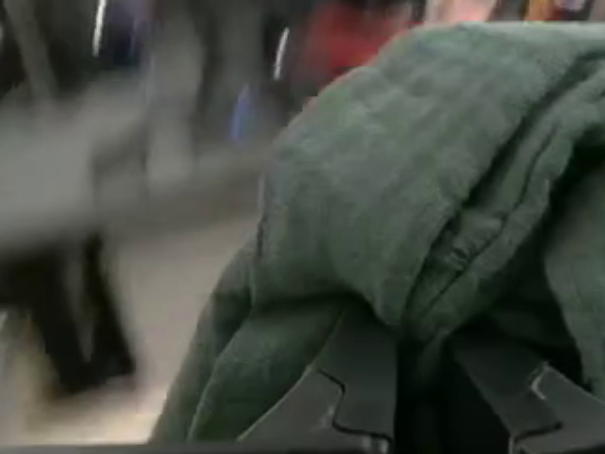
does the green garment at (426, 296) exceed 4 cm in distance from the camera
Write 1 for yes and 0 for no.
1
